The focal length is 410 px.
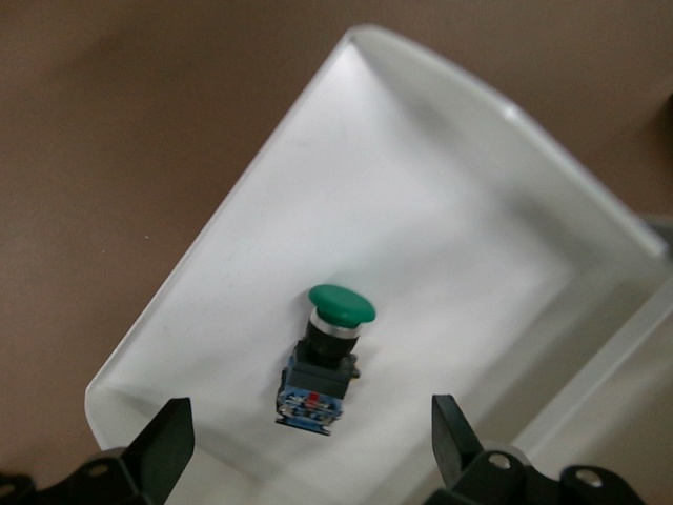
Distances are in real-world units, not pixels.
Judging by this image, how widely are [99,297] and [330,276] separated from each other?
198mm

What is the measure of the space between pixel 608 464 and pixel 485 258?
16.9 cm

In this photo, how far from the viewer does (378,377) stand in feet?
0.91

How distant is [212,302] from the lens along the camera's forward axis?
0.24 meters

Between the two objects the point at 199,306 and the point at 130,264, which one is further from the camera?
the point at 130,264

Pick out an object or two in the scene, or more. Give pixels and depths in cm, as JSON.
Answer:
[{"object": "button", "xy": [328, 350], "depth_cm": 24.7}]

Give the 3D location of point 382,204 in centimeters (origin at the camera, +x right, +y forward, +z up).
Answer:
(2.7, 25.5, 3.1)

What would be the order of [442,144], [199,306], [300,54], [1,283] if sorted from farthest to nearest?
[1,283] → [300,54] → [442,144] → [199,306]

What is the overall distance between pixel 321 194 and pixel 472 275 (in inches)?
4.64

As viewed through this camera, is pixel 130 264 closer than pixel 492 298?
No

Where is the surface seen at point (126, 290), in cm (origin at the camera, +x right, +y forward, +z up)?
(-16.9, 32.2, -2.9)

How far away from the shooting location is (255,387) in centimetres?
27.1

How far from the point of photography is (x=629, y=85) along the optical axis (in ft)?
1.00

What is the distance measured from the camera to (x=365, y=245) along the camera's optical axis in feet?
0.85

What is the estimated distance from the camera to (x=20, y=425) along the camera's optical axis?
0.35m

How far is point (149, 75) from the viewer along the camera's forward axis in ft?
0.93

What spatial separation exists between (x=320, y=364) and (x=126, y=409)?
0.12 meters

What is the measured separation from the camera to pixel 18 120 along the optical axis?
0.940 feet
